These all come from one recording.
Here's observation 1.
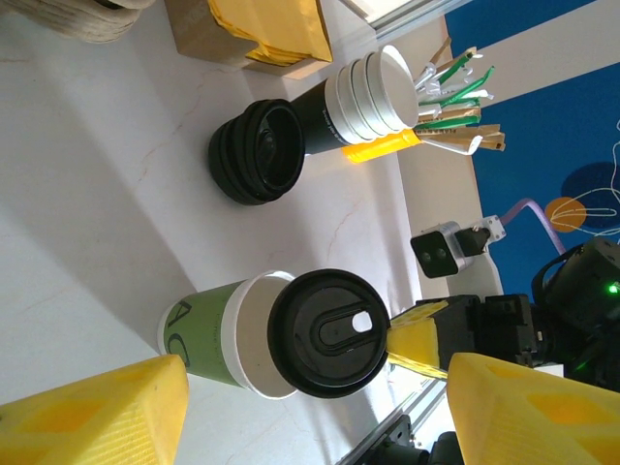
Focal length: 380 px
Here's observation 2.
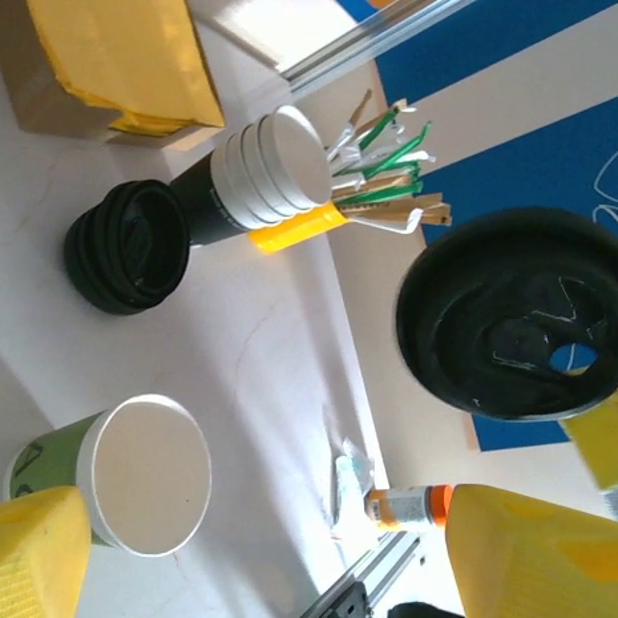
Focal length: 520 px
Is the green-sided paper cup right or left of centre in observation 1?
left
